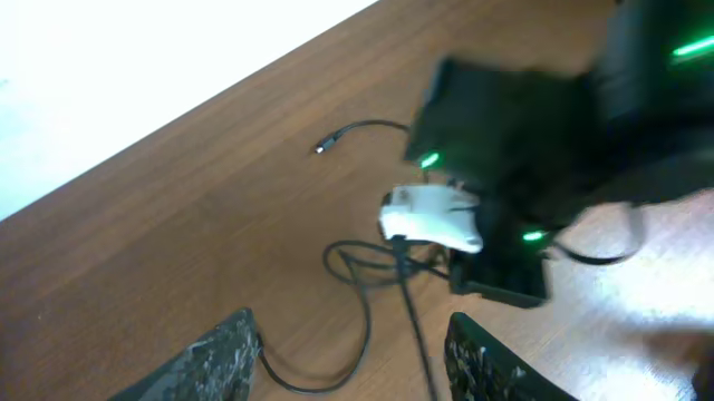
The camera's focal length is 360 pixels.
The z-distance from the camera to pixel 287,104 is 59.3 cm.
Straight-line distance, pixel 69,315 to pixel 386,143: 49.0 cm.
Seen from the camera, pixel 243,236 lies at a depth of 50.3 cm.
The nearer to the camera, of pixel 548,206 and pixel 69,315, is pixel 548,206.
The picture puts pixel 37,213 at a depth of 52.4 cm.
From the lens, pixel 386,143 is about 55.8 cm away.
